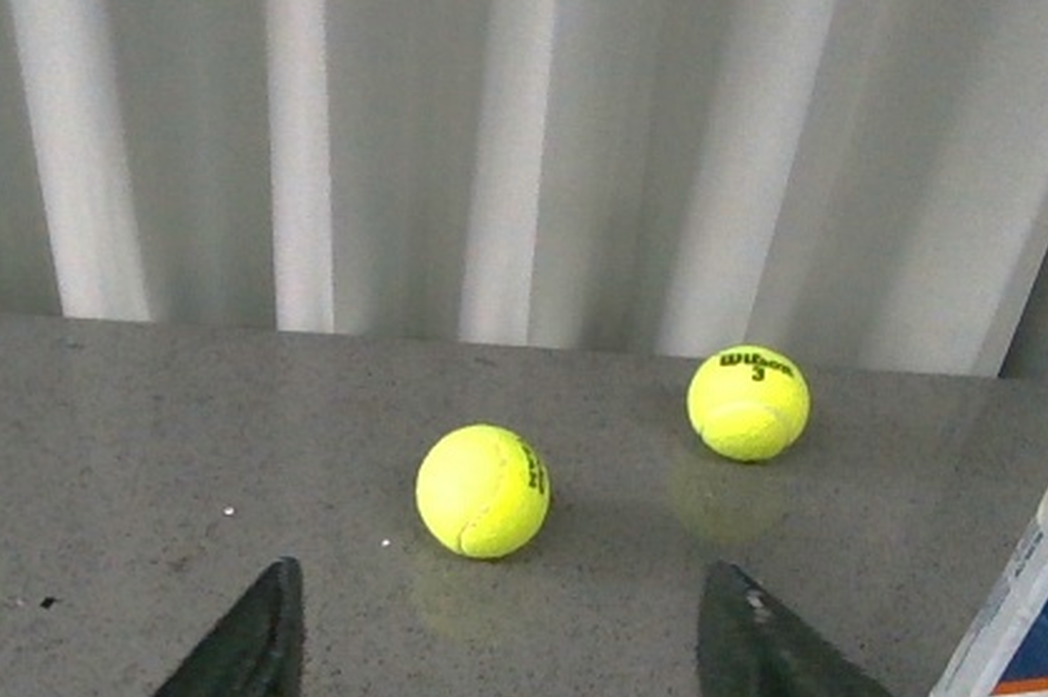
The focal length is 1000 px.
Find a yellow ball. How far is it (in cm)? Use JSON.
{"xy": [745, 389], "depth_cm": 57.6}
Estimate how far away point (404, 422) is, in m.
0.626
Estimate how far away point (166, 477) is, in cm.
56.4
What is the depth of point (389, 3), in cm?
60.4
